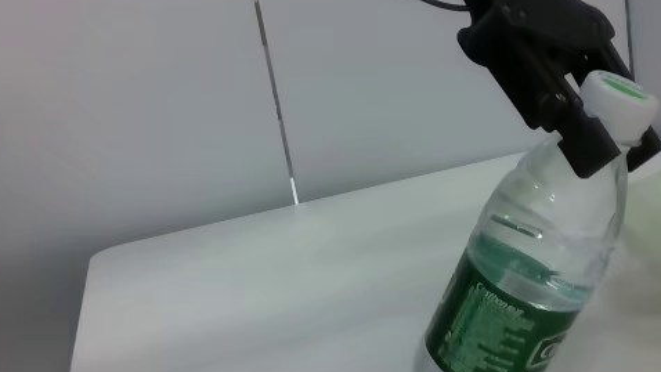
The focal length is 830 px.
Query: Could you tell me the width of the white cap? Give it in inches. Answer in a sentence.
Result: To grasp the white cap, the gripper must open about 1.3 inches.
Query: camera to the white cap distance pls
Give it in inches. Answer in a sentence.
Result: In this image, the depth of the white cap is roughly 13.8 inches.
Query: What's the spatial distance between the bottle at column 533, row 264 and the white cap at column 613, row 97? Give it in inches. Answer in a sentence.
Result: Measured in 3D, the distance from the bottle at column 533, row 264 to the white cap at column 613, row 97 is 3.1 inches.
